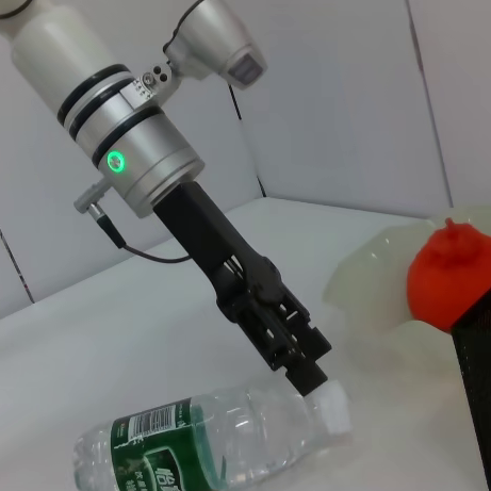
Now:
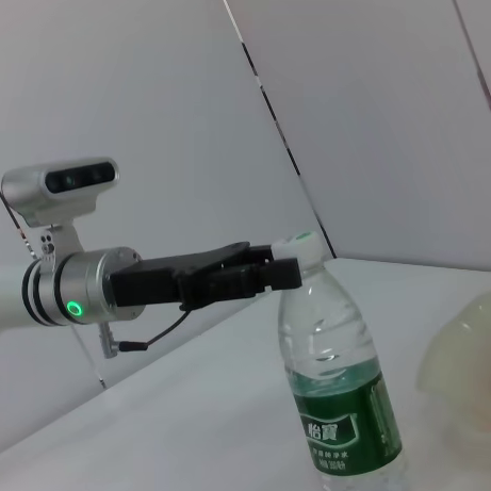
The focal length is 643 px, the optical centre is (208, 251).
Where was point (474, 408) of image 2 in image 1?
[370, 322]
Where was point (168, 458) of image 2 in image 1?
[93, 362]
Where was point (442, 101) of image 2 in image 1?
[376, 51]
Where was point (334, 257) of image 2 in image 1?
[264, 196]
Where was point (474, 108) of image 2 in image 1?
[404, 60]
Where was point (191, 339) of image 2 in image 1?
[121, 262]
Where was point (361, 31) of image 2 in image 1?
out of view
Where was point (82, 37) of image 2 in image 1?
out of view
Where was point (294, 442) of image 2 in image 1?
[211, 350]
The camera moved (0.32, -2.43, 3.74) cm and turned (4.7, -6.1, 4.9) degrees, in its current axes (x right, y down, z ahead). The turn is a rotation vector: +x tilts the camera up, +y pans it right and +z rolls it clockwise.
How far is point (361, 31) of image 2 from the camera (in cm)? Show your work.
Same point in image 1: out of view, so can't triangulate
Depth by eye: about 70.6 cm
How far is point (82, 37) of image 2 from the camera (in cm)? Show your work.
Same point in image 1: out of view, so can't triangulate
Depth by eye: about 86.7 cm
